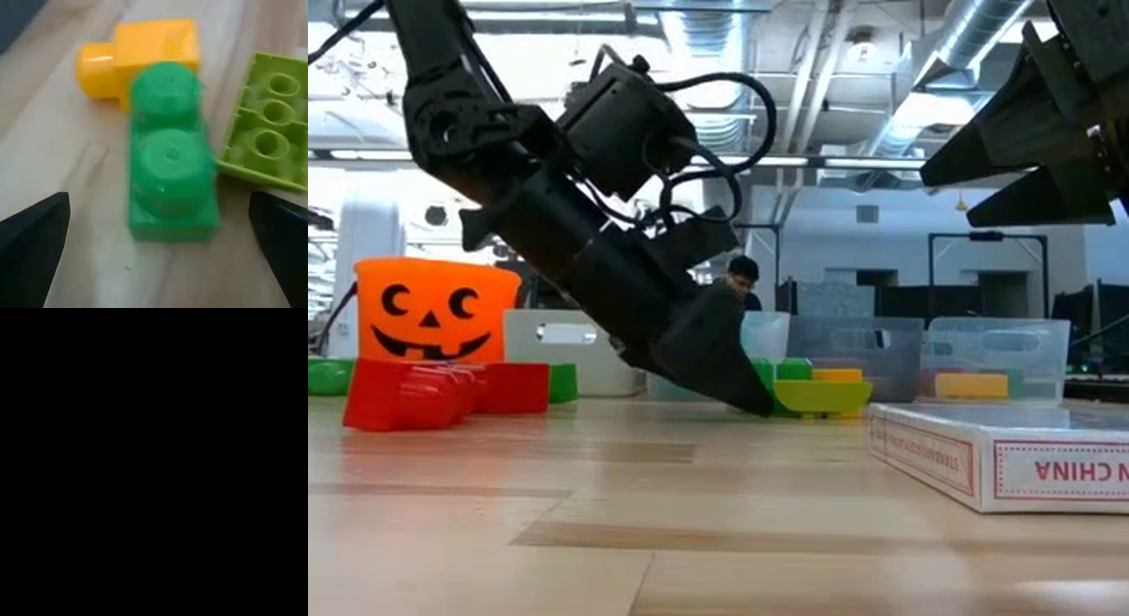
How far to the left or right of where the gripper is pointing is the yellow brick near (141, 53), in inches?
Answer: 0.4 in left
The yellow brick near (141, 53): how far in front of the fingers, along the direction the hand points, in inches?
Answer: 1.3 in
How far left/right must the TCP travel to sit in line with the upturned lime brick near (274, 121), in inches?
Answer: 1.8 in right
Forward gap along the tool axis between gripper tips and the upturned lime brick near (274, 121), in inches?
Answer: 0.5 in
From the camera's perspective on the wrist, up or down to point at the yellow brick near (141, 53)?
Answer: up
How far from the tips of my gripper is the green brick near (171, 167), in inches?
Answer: 1.2 in
